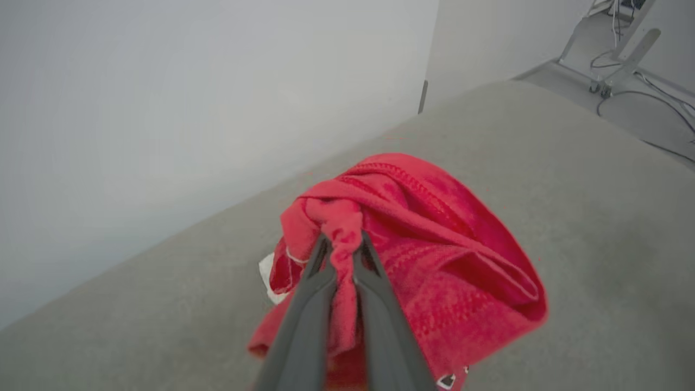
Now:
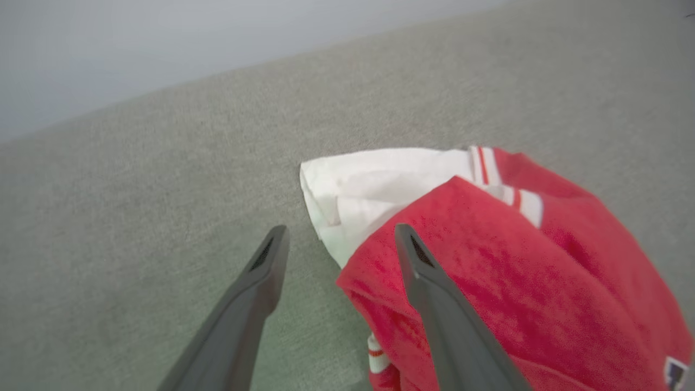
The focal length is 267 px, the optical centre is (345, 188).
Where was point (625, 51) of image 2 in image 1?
[508, 130]
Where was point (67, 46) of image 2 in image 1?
[140, 197]
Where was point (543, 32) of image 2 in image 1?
[441, 134]
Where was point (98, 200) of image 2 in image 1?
[169, 290]
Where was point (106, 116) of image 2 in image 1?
[170, 240]
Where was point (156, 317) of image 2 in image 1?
[204, 352]
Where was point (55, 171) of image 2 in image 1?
[144, 277]
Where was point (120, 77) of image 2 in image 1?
[171, 209]
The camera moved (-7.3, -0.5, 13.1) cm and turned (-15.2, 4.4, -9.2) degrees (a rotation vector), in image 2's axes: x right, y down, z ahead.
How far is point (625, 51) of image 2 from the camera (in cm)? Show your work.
Match in image 1: (508, 130)
Lens distortion: too large to triangulate
Estimated depth: about 29.4 cm
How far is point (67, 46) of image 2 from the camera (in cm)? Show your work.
Match in image 1: (140, 197)
Lens distortion: too large to triangulate
Estimated depth: about 24.4 cm
